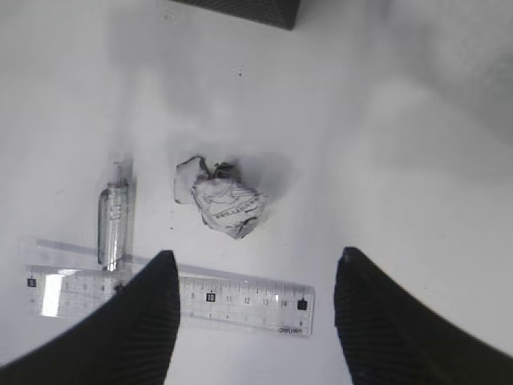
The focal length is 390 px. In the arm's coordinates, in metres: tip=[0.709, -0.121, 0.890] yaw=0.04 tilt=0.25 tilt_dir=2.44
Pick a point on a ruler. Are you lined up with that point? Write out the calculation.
Ruler: pixel (210, 301)
Spot straight below the gripper: (282, 183)
Error right in the image ~ -0.039 m
Error up in the image ~ -0.068 m
Image right, in the arm's axes = (cos(yaw), sin(yaw)) = (cos(0.04), sin(0.04)) = (0.999, 0.040)
Image up, in the arm's axes = (-sin(yaw), cos(yaw)) = (-0.040, 0.999)
Move = error right * image right + error up * image up = -0.039 * (0.999, 0.040) + (-0.068) * (-0.040, 0.999) = (-0.036, -0.069) m
New position = tip + move = (0.709, -0.121) + (-0.036, -0.069) = (0.673, -0.190) m
Distance to move = sqrt((-0.036)**2 + (-0.069)**2) = 0.078 m
Lined up (within 0.02 m)? 0.078 >= 0.02, so no
